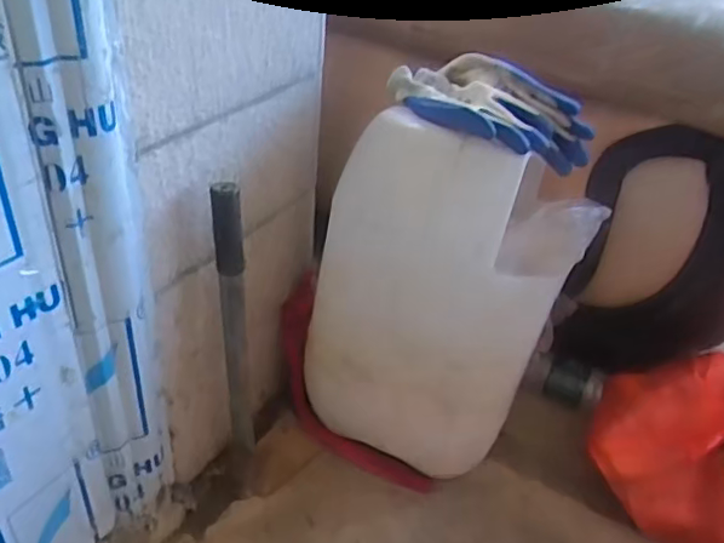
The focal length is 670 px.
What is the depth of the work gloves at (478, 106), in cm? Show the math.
Opposite edges: (391, 75), (589, 155)
Real size ≈ 23.2 cm
Apparent size = √((589 - 391)² + (155 - 75)²) = 214 px
Distance from the camera = focal length · real size / apparent size = 670 · 23.2 / 214 = 72.6 cm
